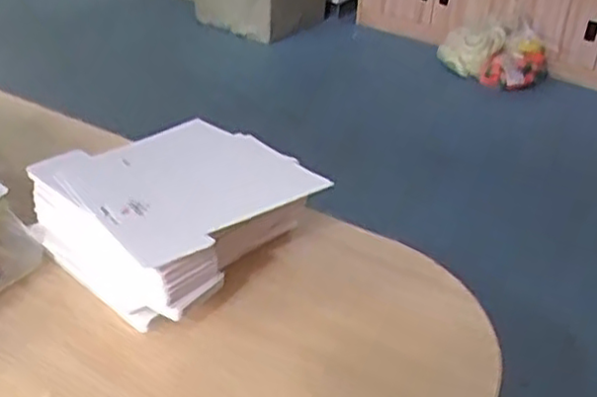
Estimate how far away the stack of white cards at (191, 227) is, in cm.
60.1
